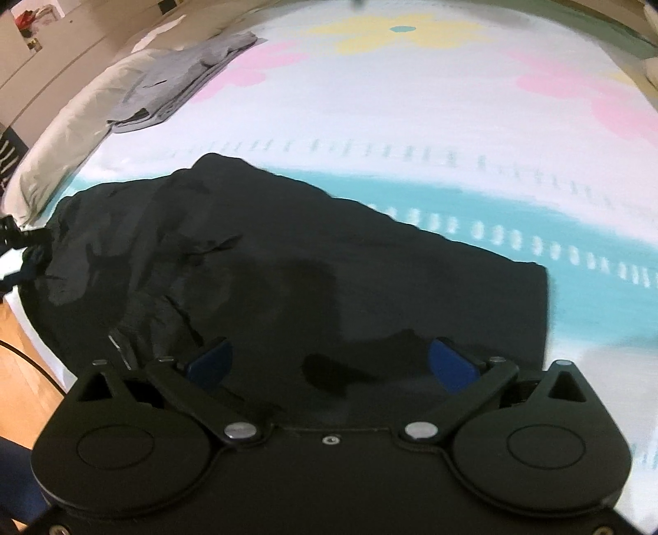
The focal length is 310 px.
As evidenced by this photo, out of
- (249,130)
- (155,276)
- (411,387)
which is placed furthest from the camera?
(249,130)

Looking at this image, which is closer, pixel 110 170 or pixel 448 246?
pixel 448 246

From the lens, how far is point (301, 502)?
0.04 m

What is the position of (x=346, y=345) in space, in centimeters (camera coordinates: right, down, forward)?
(0.8, 4.2, 18.5)

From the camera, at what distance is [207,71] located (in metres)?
0.45

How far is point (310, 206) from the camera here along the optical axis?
0.25 m

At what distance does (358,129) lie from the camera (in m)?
0.29

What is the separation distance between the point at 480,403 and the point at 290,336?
14.3 centimetres

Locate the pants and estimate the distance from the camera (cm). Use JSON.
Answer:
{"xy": [288, 255], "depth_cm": 22.3}

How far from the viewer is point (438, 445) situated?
0.05 meters

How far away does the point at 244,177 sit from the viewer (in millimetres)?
281

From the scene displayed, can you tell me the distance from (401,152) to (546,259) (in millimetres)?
161

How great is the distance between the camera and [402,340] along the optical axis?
0.18 meters

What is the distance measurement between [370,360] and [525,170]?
222mm

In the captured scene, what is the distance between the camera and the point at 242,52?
48.3 centimetres

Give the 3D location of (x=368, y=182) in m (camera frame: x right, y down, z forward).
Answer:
(0.030, -0.081, 0.255)

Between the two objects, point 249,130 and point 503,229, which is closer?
point 503,229

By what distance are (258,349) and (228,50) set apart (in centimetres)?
59.8
